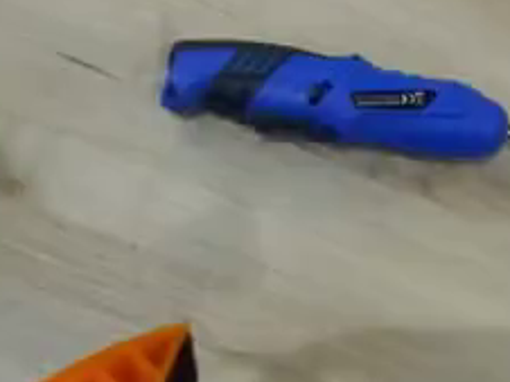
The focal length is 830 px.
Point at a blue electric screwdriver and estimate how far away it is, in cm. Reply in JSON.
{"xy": [285, 89], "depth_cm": 47.3}
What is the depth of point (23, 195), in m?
0.490
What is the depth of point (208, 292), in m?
0.501
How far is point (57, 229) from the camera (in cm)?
49.1
